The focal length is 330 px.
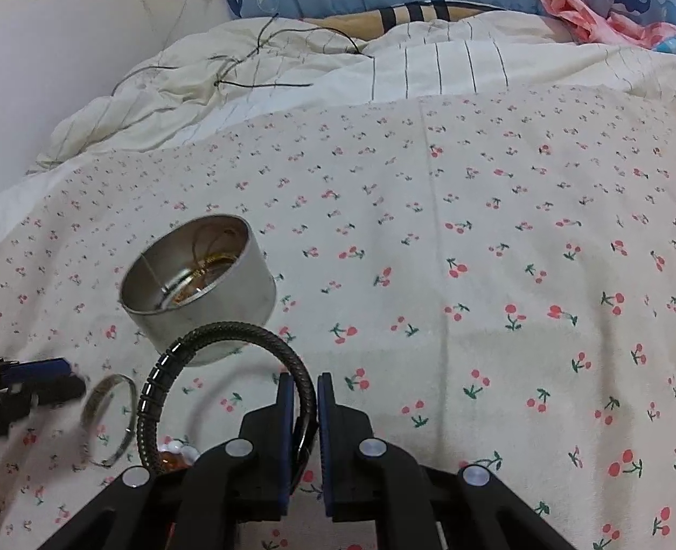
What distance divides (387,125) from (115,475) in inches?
15.91

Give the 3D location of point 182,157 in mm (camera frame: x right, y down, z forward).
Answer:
(-256, -204, 491)

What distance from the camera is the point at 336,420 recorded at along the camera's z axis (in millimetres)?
91

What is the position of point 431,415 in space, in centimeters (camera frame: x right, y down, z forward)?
(4.2, 6.1, 13.3)

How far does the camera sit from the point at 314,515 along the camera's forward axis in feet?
0.378

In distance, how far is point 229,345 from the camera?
0.188 meters

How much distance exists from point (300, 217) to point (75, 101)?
807 millimetres

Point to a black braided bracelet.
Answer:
(217, 367)

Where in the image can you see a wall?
[7,50]

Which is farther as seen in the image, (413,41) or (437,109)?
(413,41)

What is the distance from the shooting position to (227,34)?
28.77 inches

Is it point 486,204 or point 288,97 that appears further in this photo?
point 288,97

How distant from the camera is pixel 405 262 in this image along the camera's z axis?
20.0 centimetres

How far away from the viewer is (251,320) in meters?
0.193

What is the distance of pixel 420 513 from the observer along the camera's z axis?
2.15 inches

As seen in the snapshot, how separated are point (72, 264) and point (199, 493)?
1.408ft

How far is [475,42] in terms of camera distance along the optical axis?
442 millimetres

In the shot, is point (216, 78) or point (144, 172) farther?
point (216, 78)

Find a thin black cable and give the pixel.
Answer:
(265,84)

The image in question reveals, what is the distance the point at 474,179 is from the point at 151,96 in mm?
744
